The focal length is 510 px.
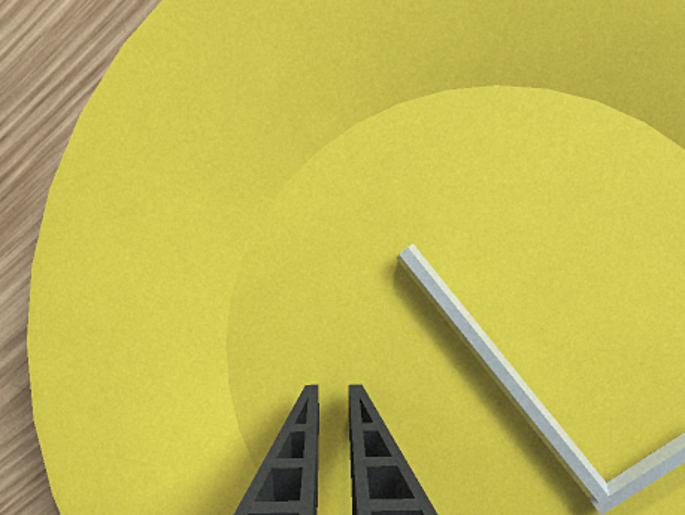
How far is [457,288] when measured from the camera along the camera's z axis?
134 mm

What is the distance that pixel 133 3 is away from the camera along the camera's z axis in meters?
0.147

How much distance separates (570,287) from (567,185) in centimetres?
2.6

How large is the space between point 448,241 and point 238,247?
0.058m

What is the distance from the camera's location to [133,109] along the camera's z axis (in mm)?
133

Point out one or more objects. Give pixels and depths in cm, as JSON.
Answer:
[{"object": "hex key", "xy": [535, 408], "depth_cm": 12.7}, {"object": "plate", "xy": [536, 187], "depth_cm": 12.9}]

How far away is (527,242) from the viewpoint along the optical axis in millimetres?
130

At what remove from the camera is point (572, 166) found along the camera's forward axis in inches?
5.01

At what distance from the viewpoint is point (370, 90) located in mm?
132

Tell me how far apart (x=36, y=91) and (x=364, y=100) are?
0.102 m

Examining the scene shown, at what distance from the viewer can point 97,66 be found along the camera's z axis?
0.150 m

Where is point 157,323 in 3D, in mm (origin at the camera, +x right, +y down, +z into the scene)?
(-51, 18, 141)

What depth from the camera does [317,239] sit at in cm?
13.9

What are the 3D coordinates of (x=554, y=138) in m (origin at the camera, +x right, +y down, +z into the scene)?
(0.054, -0.030, 0.127)
